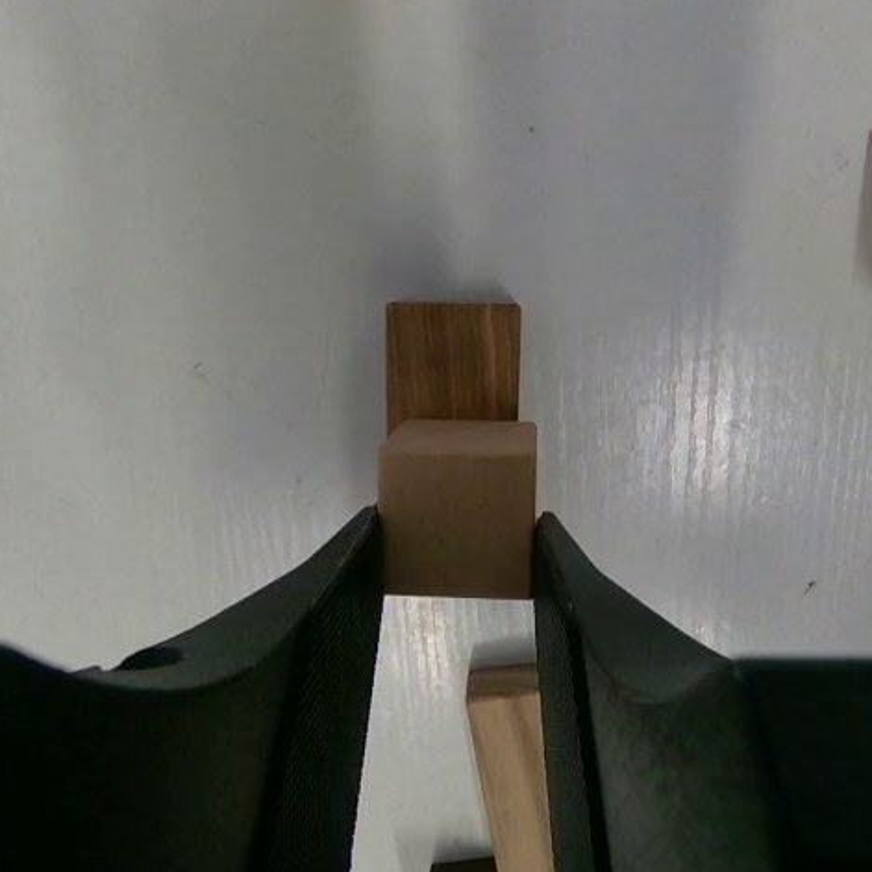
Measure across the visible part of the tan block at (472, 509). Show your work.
Real span ≈ 2.9 cm
Edge pixels: (380, 509), (534, 509)
Span in the image = 534 − 380 = 154 px
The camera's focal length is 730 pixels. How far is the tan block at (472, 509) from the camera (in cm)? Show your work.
Distance = focal length × real span ÷ span in the image = 730 × 2.9 ÷ 154 = 13.7 cm
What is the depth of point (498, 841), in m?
0.189
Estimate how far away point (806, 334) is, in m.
0.171
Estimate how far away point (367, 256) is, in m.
0.168
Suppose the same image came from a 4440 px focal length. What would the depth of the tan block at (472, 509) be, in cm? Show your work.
Distance = focal length × real span ÷ span in the image = 4440 × 2.9 ÷ 154 = 83.6 cm
